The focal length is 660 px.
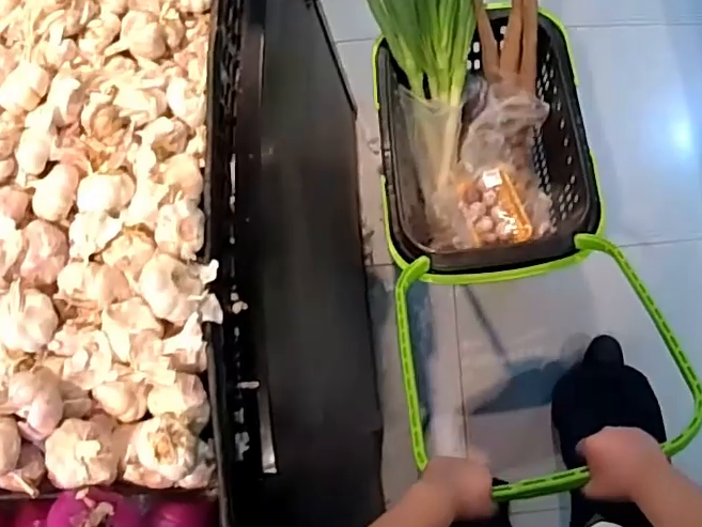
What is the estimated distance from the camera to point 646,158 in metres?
1.499

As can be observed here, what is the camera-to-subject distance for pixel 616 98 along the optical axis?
1.531 metres

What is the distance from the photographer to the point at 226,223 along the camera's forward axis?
2.324 ft

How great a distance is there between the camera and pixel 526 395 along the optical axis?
1.384 metres

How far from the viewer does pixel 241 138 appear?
73.1 cm

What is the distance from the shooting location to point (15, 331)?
53.9cm

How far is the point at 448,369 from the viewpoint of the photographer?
1459 mm

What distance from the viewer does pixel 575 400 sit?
4.210 ft

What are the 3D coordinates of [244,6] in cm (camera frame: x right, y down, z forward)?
(-14.3, -31.0, 76.6)

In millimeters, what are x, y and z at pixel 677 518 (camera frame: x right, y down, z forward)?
(284, 245, 519)

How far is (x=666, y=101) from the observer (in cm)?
151.2
